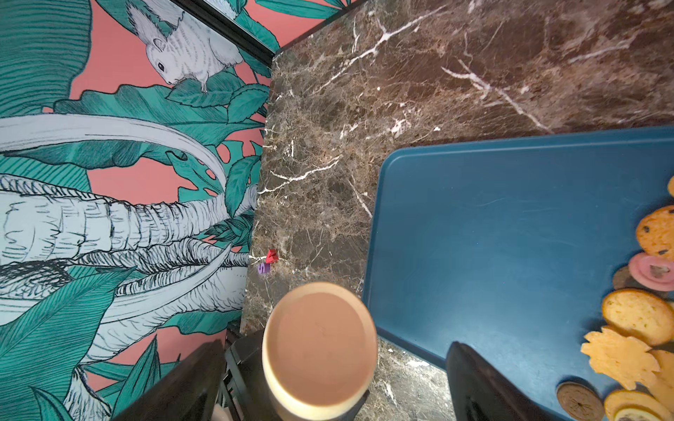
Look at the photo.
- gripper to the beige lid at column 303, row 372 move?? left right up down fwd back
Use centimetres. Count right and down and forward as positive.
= -1.9, 5.5, 2.6
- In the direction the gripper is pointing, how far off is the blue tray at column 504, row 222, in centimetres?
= 18.2
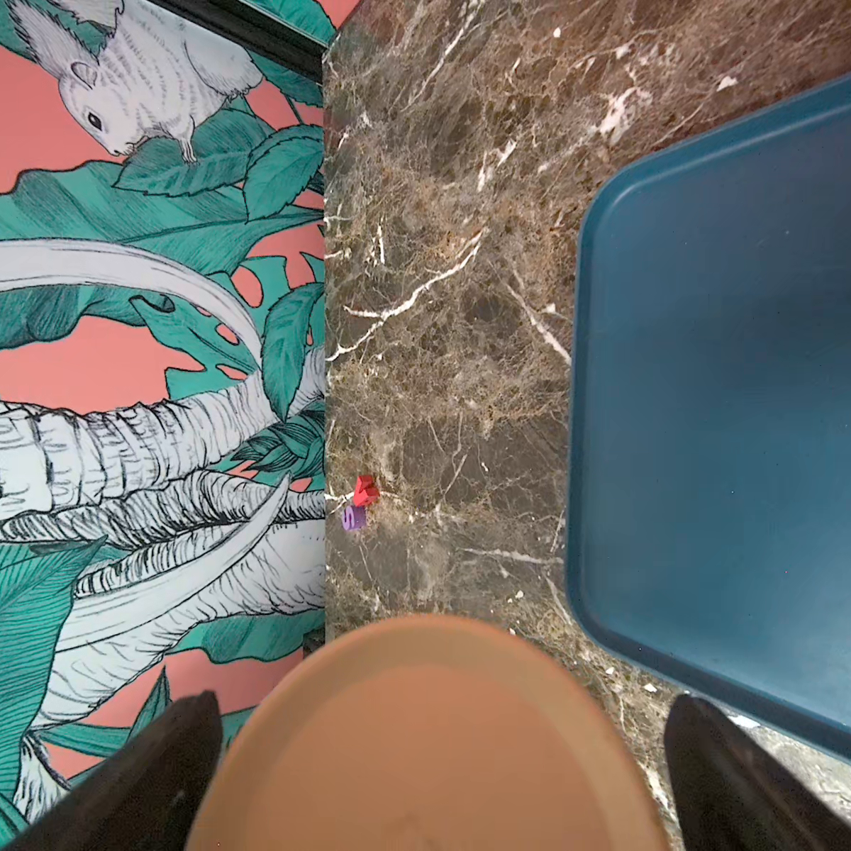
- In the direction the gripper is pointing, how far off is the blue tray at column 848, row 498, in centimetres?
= 11.3
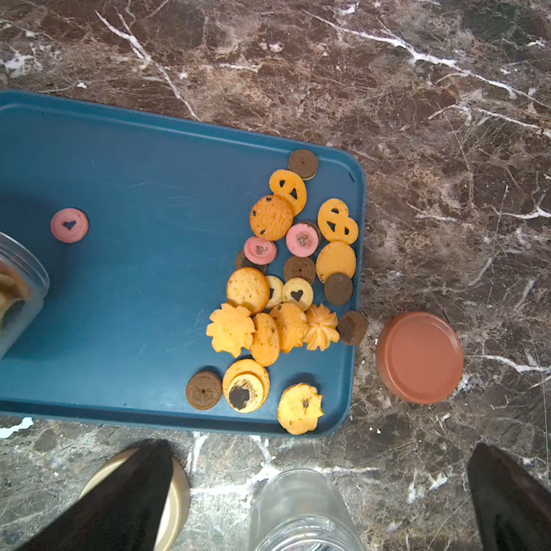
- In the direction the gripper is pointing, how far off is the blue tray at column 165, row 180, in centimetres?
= 25.3
